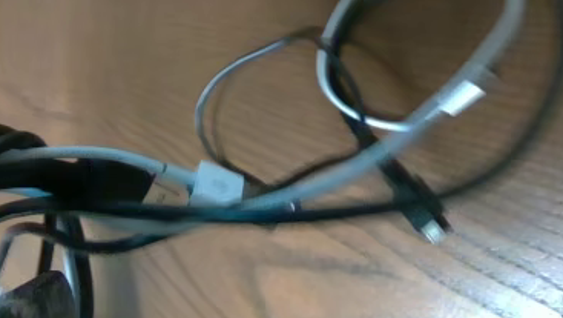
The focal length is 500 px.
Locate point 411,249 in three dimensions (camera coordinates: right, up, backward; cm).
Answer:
(5.6, -3.9, -21.4)

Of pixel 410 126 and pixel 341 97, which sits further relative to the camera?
pixel 341 97

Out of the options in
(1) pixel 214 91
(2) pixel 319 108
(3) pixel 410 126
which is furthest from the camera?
(1) pixel 214 91

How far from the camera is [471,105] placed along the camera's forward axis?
194 millimetres

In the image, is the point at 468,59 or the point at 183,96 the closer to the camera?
the point at 468,59

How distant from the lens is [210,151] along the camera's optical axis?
328 millimetres

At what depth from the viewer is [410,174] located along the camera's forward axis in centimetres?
21.5

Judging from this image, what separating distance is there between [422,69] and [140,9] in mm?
277

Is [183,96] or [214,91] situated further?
[183,96]

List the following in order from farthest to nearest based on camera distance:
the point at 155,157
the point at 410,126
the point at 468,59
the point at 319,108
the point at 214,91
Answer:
the point at 155,157, the point at 214,91, the point at 319,108, the point at 410,126, the point at 468,59

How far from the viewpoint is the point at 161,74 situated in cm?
37.9

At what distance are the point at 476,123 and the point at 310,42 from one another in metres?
0.105

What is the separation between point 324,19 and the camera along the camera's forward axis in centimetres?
25.5

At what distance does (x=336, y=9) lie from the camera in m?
0.249

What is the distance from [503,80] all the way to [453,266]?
0.251 ft

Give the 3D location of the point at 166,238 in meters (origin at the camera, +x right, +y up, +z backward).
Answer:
(-0.082, -0.057, -0.367)

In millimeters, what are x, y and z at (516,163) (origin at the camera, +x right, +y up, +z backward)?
(88, -2, -181)

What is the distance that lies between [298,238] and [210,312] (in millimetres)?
96

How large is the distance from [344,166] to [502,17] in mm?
98

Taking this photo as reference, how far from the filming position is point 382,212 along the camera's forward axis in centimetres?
22.6

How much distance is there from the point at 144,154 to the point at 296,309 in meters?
0.190

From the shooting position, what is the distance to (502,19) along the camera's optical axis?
185 mm

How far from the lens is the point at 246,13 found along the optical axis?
30.4 centimetres
